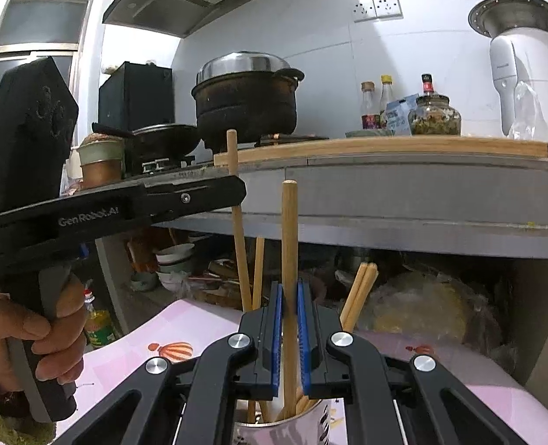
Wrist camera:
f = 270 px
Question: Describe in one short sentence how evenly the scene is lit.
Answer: The upper wall is bright, while the space under the counter is dim.

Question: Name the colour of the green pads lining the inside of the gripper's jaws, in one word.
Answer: Blue

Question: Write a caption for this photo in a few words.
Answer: Gripper reaching for sticks in a kitchen

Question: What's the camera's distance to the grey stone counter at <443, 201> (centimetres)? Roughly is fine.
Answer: 22

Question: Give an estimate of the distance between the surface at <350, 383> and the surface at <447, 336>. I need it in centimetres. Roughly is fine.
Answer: 41

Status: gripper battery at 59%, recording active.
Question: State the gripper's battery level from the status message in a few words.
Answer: 59% battery

